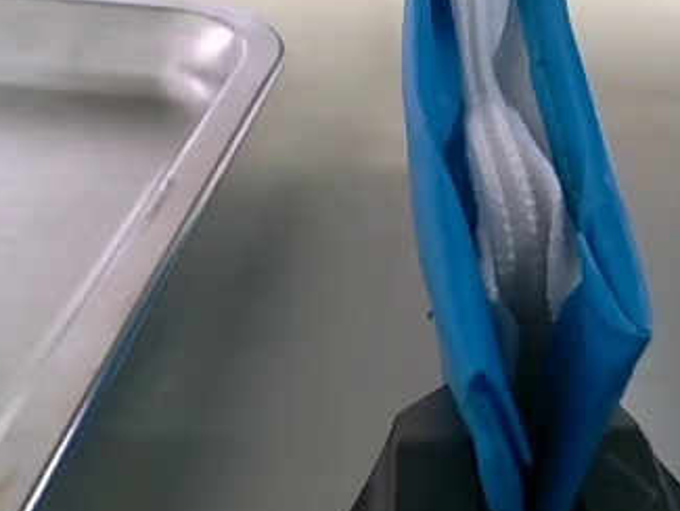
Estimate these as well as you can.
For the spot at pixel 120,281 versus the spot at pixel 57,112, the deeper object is the spot at pixel 57,112.
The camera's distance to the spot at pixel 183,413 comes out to 17 cm.
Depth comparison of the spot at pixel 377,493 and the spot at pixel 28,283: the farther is the spot at pixel 28,283.
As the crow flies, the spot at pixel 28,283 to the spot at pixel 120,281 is 5 cm.
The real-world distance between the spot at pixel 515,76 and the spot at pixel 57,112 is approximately 21 cm.
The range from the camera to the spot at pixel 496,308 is 7 cm.
